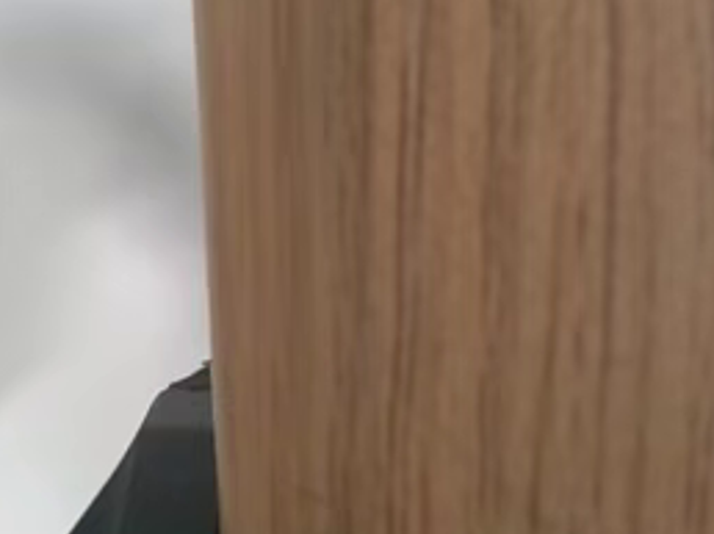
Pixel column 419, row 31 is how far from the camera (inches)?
About 2.0 inches.
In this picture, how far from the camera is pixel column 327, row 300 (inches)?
About 2.1 inches.
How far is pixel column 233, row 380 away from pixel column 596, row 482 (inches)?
About 0.7 inches.
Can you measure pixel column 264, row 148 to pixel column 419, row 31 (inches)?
About 0.4 inches.
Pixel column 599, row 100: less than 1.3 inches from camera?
No.
